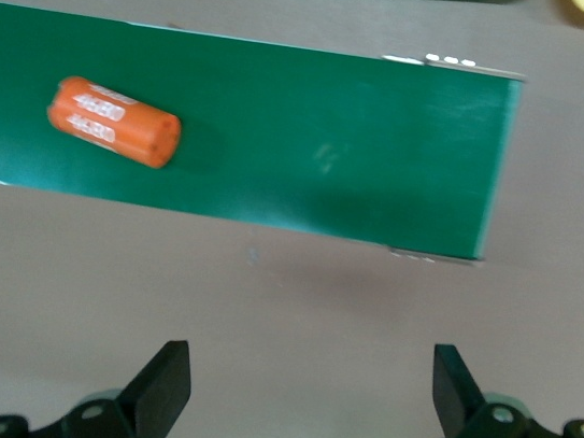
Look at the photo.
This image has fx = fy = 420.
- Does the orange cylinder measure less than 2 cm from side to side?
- no
